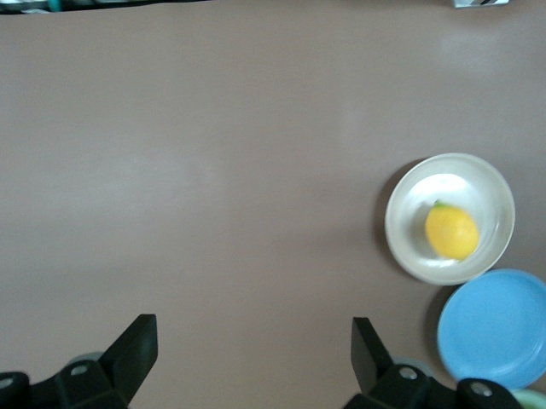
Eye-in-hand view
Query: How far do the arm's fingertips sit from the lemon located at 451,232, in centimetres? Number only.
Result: 39.2
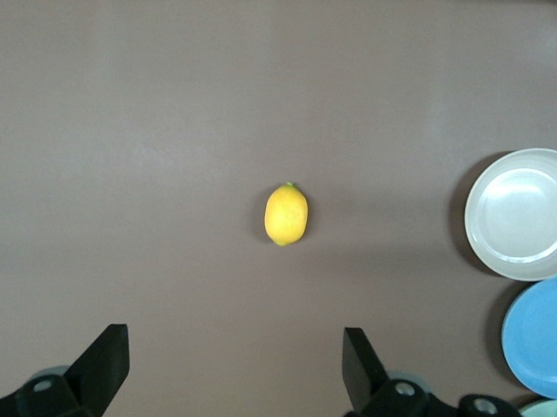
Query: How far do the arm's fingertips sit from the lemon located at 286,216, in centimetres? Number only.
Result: 35.7
